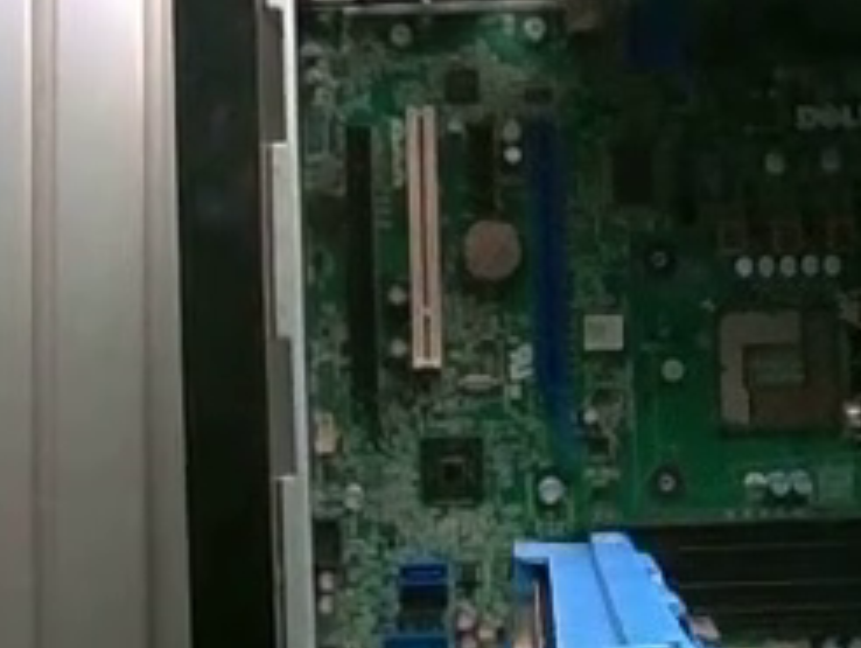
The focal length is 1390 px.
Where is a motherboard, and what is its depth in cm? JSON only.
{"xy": [715, 302], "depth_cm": 46.4}
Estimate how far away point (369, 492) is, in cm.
46.2
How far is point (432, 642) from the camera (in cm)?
45.6
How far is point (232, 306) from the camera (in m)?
0.309
